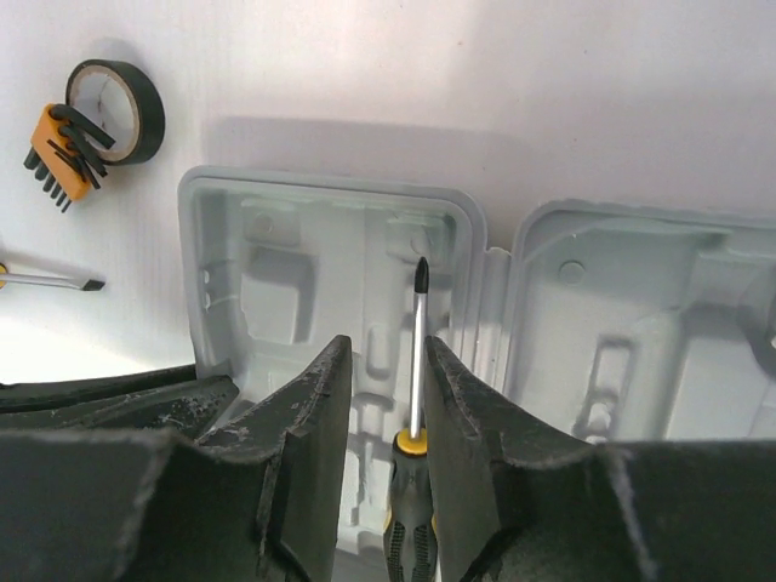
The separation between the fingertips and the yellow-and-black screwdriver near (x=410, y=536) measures 0.100 metres.
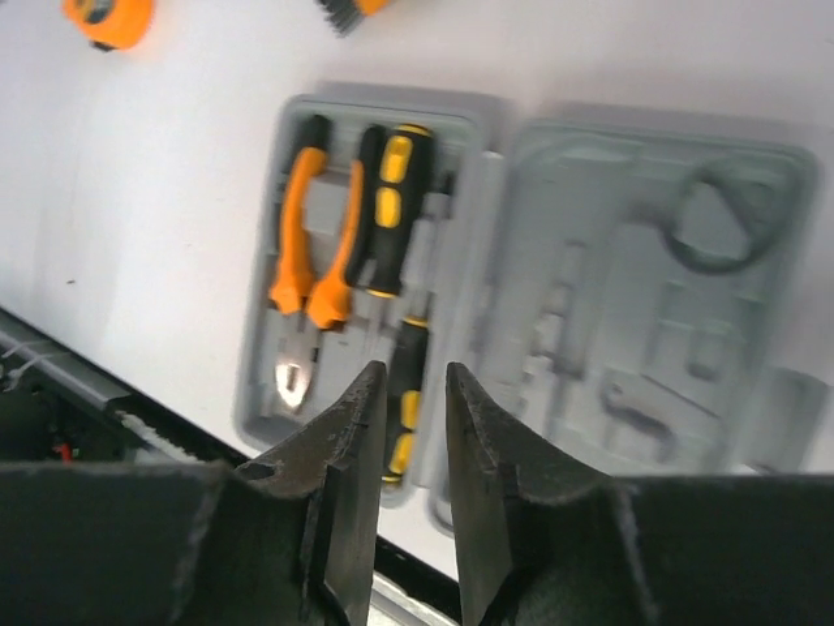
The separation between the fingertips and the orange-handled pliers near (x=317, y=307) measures 0.135 metres.
